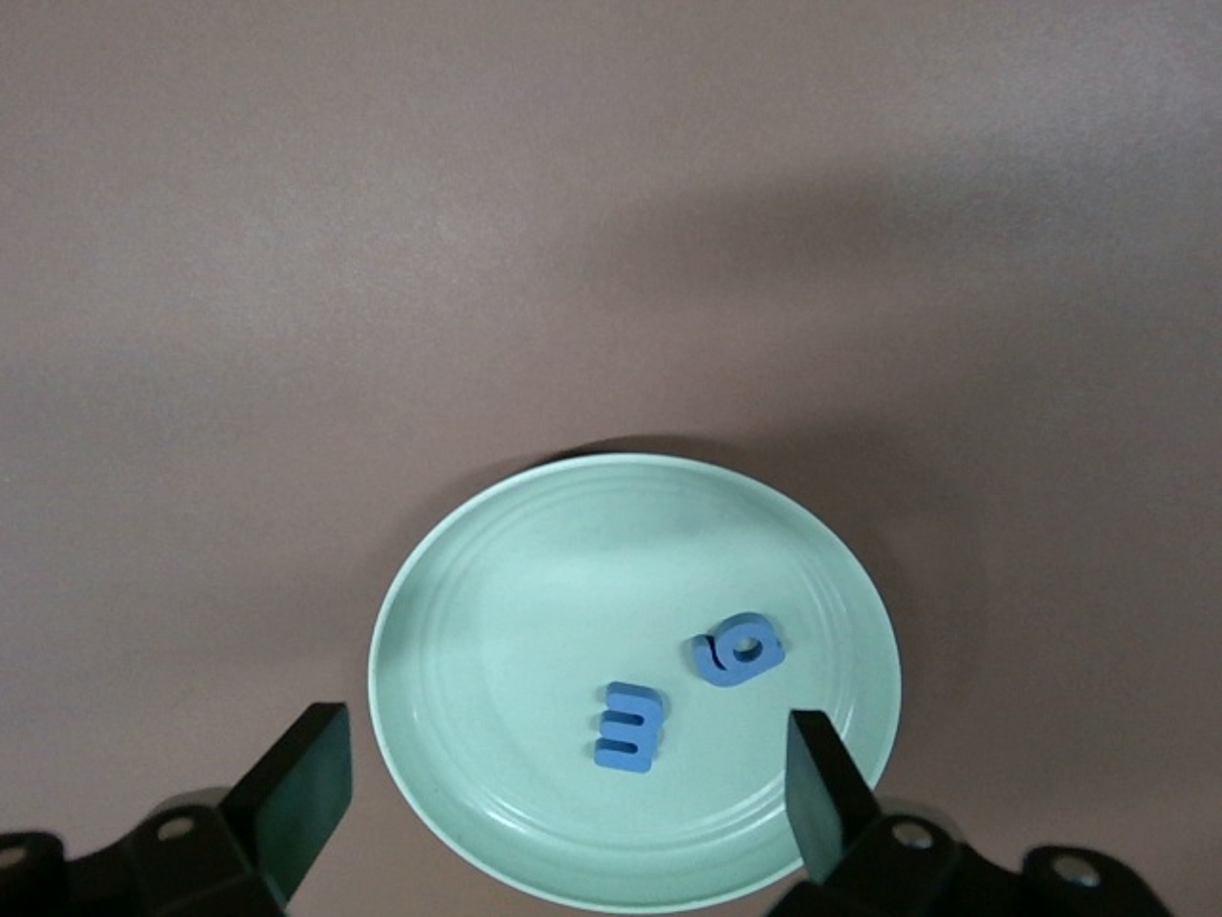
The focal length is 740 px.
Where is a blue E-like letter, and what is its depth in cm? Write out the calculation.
Pixel: (632, 725)
Opposite edges: (600, 721), (659, 735)
Size in pixels = sqrt((659 - 600)^2 + (735 - 721)^2) = 61 px
Actual size: about 2.5 cm
Distance = focal length * actual size / size in pixels = 740 * 2.5 / 61 = 30.3 cm
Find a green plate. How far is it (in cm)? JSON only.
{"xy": [478, 612], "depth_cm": 29.4}
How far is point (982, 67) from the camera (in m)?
0.238
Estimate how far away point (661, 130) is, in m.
0.246
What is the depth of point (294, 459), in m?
0.282
